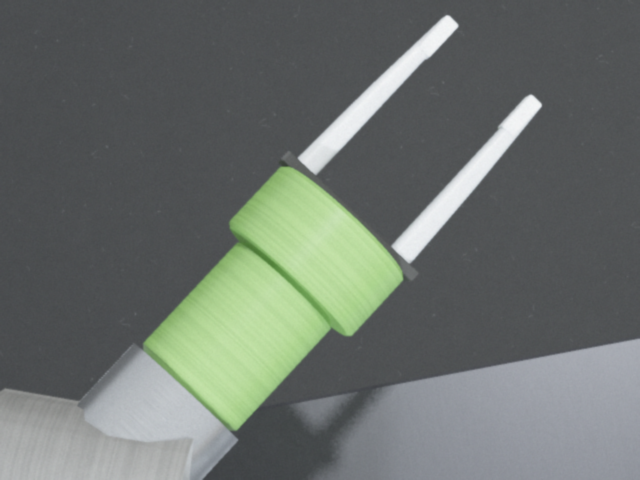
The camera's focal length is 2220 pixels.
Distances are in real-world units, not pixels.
Pixel (283, 225) and pixel (274, 243) sit about 10 millimeters from each other.
The range from the camera to pixel (145, 388) is 1042 millimeters.
The camera sees pixel (323, 195) at a depth of 1049 millimeters.
Of pixel (187, 18) and pixel (311, 149), the one in front from the camera's view is pixel (311, 149).
Pixel (274, 243) appears at a camera distance of 1046 millimeters.
Measured from the camera, pixel (19, 408) is 1048 millimeters away.
In camera coordinates, pixel (283, 225) has a depth of 1048 millimeters.
